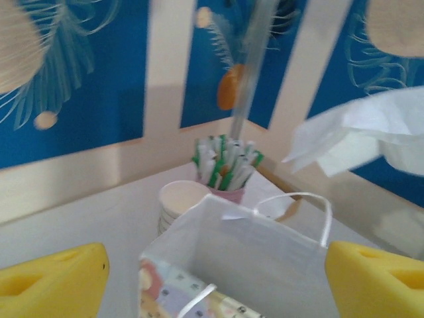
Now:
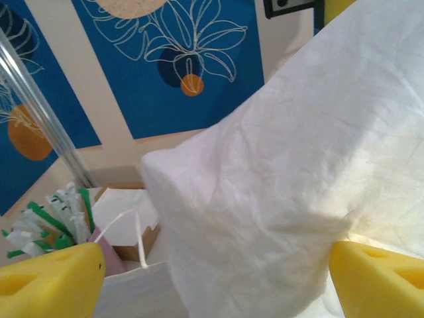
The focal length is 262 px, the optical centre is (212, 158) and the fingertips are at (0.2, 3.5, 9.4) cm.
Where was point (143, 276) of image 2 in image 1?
[310, 249]
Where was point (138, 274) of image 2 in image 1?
[309, 246]
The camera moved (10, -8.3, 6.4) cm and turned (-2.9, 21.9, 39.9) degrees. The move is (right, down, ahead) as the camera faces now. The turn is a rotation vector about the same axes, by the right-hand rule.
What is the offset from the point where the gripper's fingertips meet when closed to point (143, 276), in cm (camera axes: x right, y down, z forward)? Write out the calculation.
Match in image 1: (310, 249)
Lens distortion: small
Without the rotation = (310, 249) rotated by (2.9, -21.9, -39.9) degrees = (239, 184)
Disparity in x = 239 - 143 = 96 px
Pixels from centre = 239 - 212 = 27 px
Depth = (focal length × move right - pixels from centre × move ahead) / disparity = (262 × 10 - 27 × 6.4) / 96 = (2620 - 172.8) / 96 = 2447.2 / 96 = 25.5 cm
Right of the camera = (x - centre x) × depth / focal length = (143 - 212) × 25.5 / 262 = -6.7 cm
Down from the camera = (y - centre y) × depth / focal length = (276 - 158) × 25.5 / 262 = 11.5 cm
Offset = (right, down, depth) - fingertips = (-6.7, 11.5, 25.5) - (0.2, 3.5, 9.4) = (-6.9, 8.0, 16.1) cm
Would the fingertips close on that exact spot? no
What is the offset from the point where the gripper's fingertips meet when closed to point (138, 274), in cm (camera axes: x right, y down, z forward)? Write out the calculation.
Match in image 1: (309, 246)
Lens distortion: small
Without the rotation = (309, 246) rotated by (2.9, -21.9, -39.9) degrees = (237, 183)
Disparity in x = 237 - 138 = 99 px
Pixels from centre = 237 - 212 = 25 px
Depth = (focal length × move right - pixels from centre × move ahead) / disparity = (262 × 10 - 25 × 6.4) / 99 = (2620 - 160) / 99 = 2460 / 99 = 24.8 cm
Right of the camera = (x - centre x) × depth / focal length = (138 - 212) × 24.8 / 262 = -7.0 cm
Down from the camera = (y - centre y) × depth / focal length = (274 - 158) × 24.8 / 262 = 11.0 cm
Offset = (right, down, depth) - fingertips = (-7.0, 11.0, 24.8) - (0.2, 3.5, 9.4) = (-7.2, 7.5, 15.4) cm
Would the fingertips close on that exact spot? no
